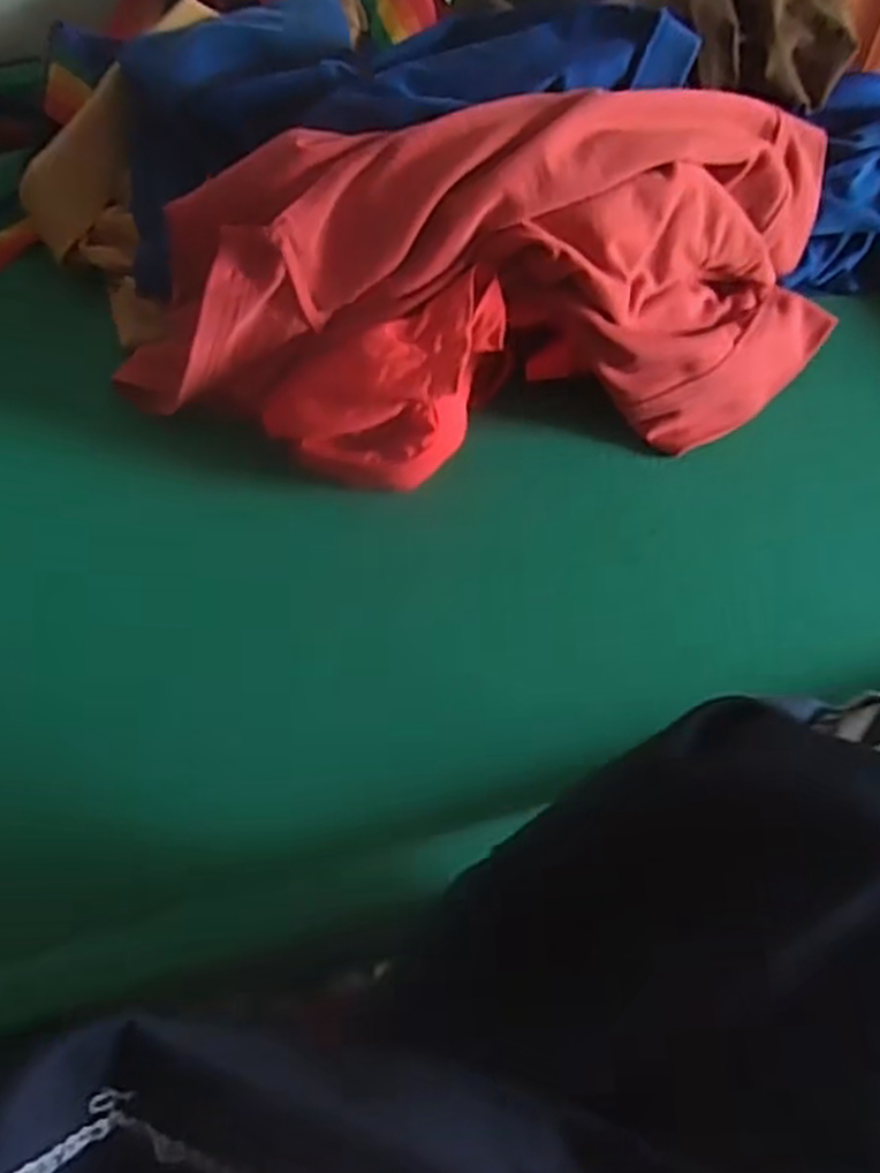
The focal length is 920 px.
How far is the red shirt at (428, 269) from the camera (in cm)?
45.9
